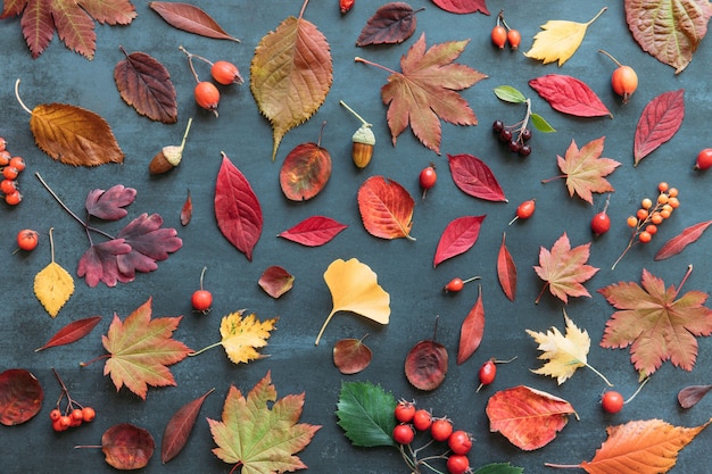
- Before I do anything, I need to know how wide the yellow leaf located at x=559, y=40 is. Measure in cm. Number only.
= 3
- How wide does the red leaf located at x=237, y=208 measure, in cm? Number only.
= 3
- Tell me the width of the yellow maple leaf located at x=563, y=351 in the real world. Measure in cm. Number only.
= 4
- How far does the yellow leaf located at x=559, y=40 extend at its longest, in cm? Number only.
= 6
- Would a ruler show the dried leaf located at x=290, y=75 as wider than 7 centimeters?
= No.
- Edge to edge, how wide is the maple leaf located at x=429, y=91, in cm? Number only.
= 7
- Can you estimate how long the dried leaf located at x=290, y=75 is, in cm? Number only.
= 10
